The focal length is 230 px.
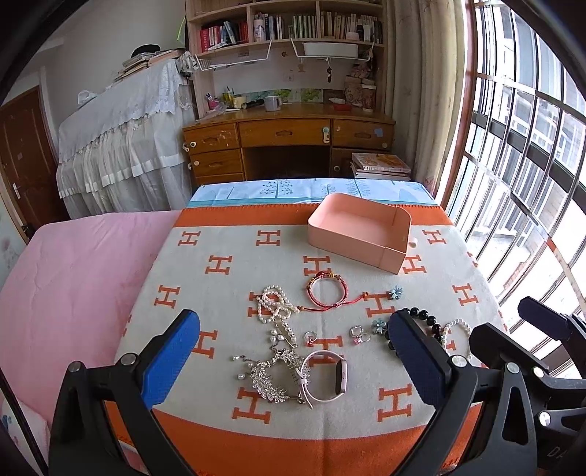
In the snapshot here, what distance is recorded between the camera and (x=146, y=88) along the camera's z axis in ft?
3.004

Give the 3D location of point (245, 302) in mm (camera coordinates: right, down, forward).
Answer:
(-69, 81, 328)

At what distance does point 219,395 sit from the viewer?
0.742ft

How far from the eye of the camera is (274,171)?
59.90 inches

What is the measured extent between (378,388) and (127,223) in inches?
37.68

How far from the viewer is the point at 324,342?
0.276 m

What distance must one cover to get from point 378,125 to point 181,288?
1.139 metres

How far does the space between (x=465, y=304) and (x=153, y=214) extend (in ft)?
3.191

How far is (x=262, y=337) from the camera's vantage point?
286mm

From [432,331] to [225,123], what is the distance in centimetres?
123.3

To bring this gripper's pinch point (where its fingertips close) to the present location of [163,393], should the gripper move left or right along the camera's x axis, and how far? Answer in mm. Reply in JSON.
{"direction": "left", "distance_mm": 49}

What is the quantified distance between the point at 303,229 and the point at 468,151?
34.99 inches

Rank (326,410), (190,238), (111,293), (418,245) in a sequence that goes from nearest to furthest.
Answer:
(326,410), (418,245), (190,238), (111,293)

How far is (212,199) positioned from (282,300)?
0.361 meters

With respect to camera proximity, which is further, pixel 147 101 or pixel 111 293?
pixel 147 101

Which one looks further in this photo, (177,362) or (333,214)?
(333,214)

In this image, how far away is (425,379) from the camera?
0.213 feet

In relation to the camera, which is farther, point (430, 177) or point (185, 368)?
point (430, 177)

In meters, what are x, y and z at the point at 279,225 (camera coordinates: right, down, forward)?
(-0.025, -0.045, 0.454)

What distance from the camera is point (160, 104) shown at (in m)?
0.965

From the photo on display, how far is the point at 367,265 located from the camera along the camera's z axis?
0.366 meters

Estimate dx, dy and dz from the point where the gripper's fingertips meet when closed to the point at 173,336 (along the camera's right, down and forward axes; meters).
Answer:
(-0.050, 0.003, -0.050)

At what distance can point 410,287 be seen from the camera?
0.325 m

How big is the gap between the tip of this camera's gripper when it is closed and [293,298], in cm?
20.4

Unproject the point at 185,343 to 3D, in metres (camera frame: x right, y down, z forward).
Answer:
(-0.049, 0.044, 0.089)

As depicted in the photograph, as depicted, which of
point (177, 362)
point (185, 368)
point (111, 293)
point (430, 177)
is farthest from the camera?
point (430, 177)

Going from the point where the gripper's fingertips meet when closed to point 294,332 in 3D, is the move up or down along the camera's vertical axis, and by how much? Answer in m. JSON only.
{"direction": "down", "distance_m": 0.079}
